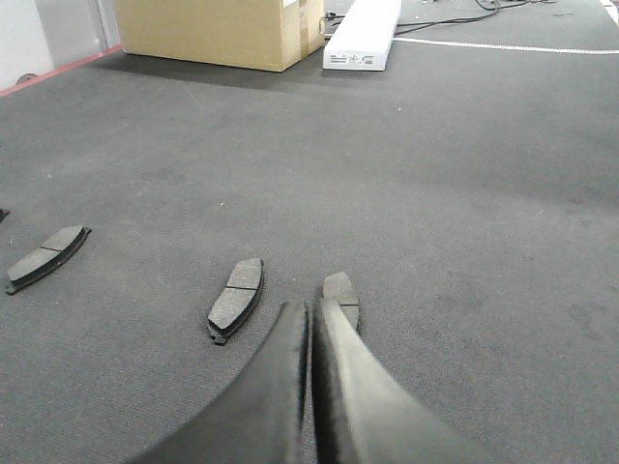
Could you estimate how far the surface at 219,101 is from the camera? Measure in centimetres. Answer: 93.9 cm
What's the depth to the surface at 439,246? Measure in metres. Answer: 0.540 m
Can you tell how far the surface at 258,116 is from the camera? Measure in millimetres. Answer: 872 mm
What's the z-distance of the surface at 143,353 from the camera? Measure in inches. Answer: 16.8 in
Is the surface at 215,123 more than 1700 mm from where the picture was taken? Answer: no
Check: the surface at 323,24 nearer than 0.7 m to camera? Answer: no
